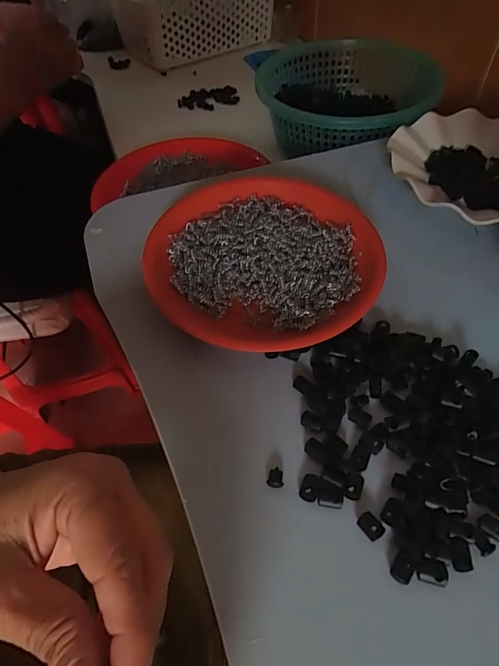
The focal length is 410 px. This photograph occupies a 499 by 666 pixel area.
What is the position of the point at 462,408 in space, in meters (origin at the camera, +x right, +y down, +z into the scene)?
(0.141, 0.050, 0.274)

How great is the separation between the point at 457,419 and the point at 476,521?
0.200 ft

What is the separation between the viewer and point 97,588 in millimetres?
148

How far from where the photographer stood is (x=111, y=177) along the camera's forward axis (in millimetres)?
537

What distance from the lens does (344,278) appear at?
0.34 metres

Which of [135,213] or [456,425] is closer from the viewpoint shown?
[456,425]

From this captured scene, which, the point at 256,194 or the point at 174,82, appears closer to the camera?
the point at 256,194

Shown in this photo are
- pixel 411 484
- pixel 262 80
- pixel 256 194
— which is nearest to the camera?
pixel 411 484

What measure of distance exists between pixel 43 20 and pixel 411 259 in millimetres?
536

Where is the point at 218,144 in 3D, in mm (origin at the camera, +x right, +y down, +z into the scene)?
(-43, -255, 560)

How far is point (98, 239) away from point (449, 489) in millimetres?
350

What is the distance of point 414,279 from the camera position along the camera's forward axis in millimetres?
355

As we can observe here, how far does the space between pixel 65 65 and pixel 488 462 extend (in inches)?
25.34

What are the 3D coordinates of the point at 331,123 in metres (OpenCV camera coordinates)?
(0.094, -0.238, 0.469)

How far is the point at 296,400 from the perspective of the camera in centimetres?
29.4

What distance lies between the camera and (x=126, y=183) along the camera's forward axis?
543mm

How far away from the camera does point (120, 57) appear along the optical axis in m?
0.74

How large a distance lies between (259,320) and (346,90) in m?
0.48

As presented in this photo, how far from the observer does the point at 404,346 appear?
30.8 centimetres

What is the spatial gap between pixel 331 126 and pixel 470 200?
0.18 metres

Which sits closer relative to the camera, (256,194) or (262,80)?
(256,194)

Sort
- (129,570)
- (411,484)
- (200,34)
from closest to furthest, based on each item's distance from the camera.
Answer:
(129,570)
(411,484)
(200,34)

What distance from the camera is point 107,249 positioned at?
38.1 cm
